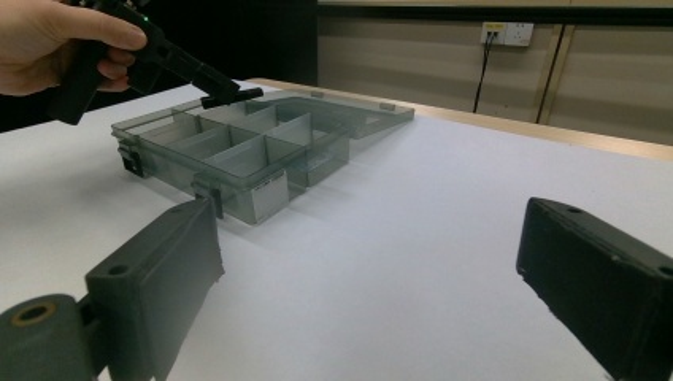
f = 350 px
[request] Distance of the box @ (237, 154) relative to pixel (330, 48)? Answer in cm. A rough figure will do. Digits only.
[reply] 155
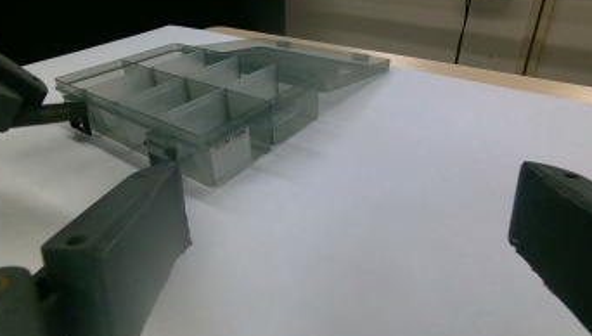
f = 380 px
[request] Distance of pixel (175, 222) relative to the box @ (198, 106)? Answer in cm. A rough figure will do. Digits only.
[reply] 20
